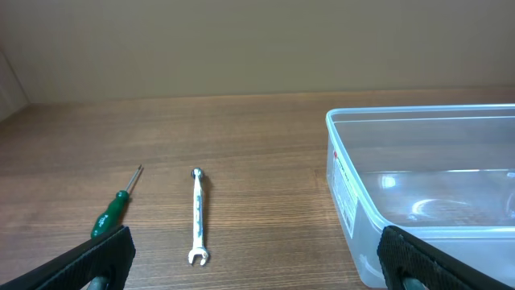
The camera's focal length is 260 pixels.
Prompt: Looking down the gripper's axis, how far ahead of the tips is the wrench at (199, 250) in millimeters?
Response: about 124 millimeters

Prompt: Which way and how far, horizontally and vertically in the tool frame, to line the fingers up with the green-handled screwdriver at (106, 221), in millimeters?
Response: left by 172 millimeters, down by 135 millimeters

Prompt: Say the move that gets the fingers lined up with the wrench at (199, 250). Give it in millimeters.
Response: left by 61 millimeters, down by 143 millimeters

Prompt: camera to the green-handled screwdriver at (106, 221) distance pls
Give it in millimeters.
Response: about 294 millimeters

